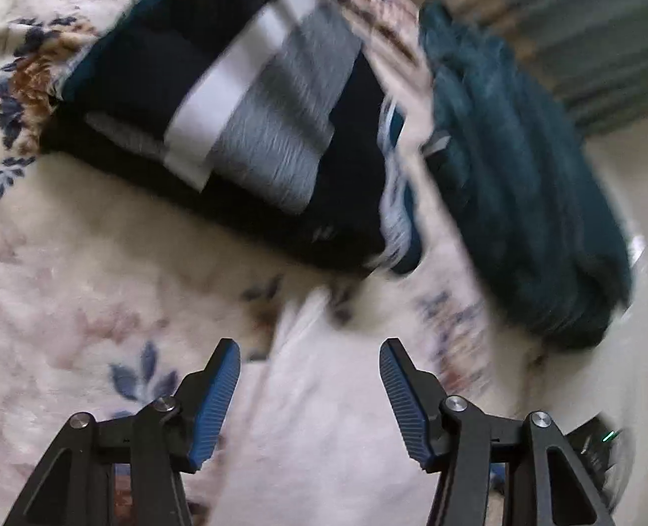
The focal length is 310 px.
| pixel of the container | container not visible |
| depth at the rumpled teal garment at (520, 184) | 41.4 cm |
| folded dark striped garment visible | yes |
